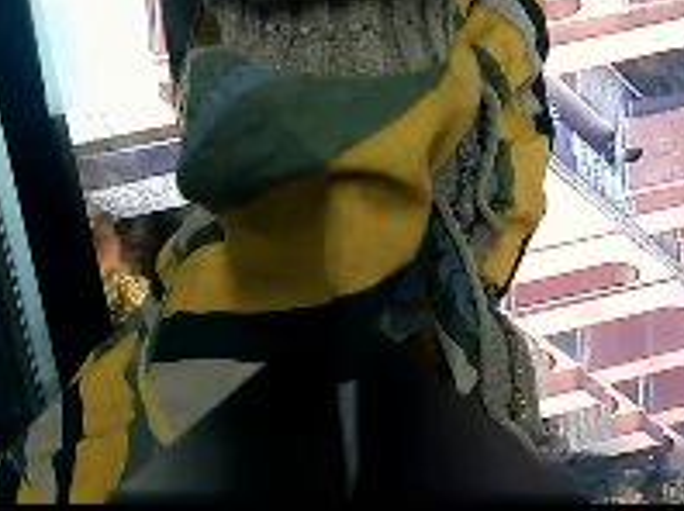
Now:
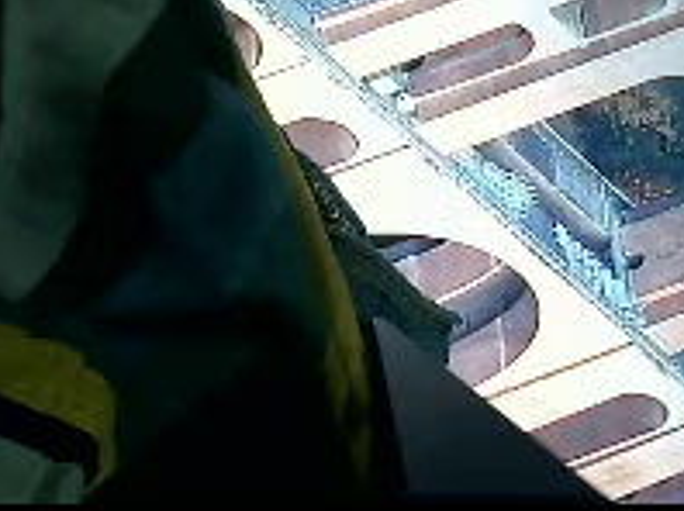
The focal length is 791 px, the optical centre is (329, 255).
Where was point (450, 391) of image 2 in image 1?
on the gripper
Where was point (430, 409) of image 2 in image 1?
on the gripper
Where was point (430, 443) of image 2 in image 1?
on the gripper
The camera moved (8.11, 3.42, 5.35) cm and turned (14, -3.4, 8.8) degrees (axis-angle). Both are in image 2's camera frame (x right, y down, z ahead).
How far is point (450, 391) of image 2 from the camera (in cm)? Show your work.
In image 1: it moves with the camera, so can't triangulate
Depth ≈ 12.7 cm
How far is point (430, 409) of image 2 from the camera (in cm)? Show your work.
In image 1: it moves with the camera, so can't triangulate
Depth ≈ 11.9 cm
